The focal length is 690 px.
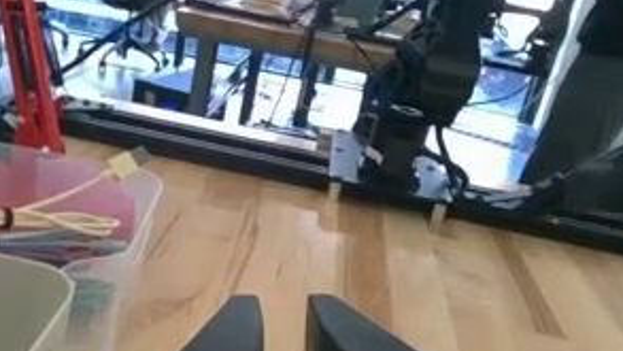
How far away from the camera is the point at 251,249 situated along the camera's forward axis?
1.838 ft

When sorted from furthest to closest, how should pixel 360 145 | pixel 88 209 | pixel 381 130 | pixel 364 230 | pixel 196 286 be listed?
1. pixel 360 145
2. pixel 381 130
3. pixel 364 230
4. pixel 196 286
5. pixel 88 209

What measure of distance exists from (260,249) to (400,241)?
14.6cm

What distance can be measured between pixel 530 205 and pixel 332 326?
677mm

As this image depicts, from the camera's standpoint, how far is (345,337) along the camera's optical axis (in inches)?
3.47

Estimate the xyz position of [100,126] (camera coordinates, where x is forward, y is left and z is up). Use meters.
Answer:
(0.732, 0.230, 0.053)

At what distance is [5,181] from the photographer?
435mm

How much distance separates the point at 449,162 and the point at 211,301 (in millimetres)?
363

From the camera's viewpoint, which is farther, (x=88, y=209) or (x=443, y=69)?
(x=443, y=69)

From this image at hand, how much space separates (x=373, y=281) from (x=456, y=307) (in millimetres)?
65

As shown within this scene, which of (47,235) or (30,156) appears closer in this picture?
(47,235)

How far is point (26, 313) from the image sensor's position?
0.297 meters

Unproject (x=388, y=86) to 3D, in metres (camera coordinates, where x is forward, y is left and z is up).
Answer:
(0.710, -0.074, 0.088)

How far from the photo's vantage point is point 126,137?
729 millimetres

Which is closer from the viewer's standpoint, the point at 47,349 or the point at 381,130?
the point at 47,349

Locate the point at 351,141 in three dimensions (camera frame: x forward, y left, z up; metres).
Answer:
(0.836, -0.045, 0.040)

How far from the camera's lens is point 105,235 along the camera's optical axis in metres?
0.412

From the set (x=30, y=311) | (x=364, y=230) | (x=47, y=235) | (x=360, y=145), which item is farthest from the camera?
(x=360, y=145)

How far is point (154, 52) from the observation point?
3.945m

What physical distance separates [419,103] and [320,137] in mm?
187

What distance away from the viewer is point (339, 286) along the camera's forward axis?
20.92 inches

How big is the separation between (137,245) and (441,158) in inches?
17.45

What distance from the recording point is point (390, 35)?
7.043ft
